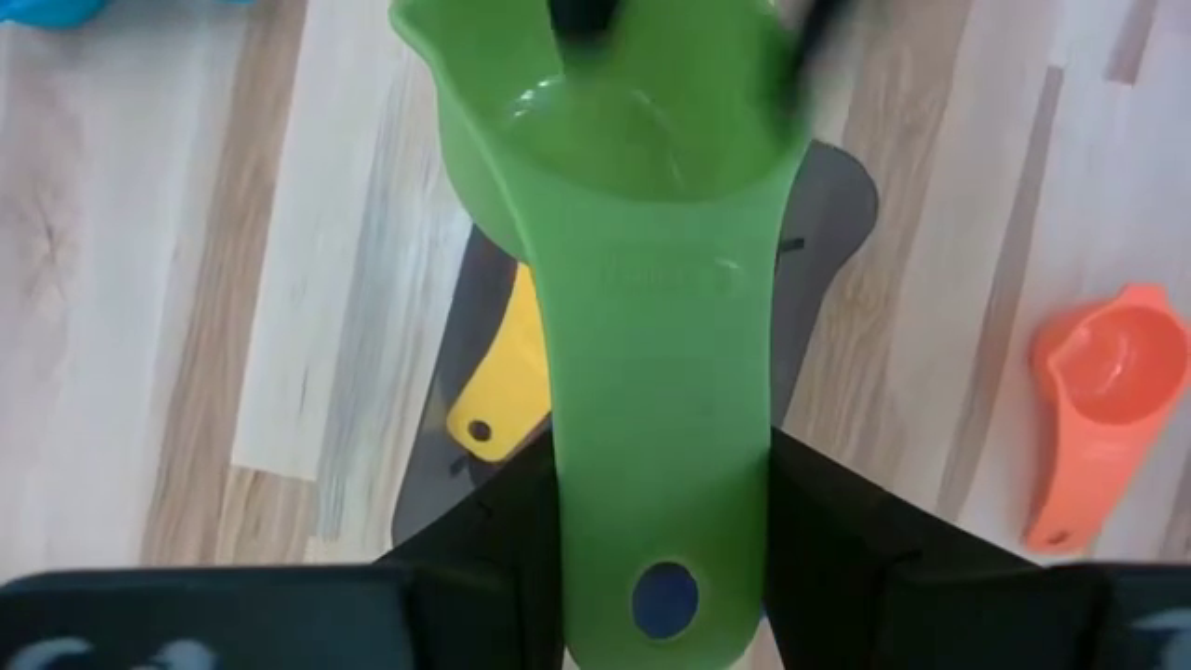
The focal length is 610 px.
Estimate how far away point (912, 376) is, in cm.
30.1
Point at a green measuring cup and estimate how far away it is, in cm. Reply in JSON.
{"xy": [622, 149], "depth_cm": 12.3}
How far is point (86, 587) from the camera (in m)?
0.04
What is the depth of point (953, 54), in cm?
29.0
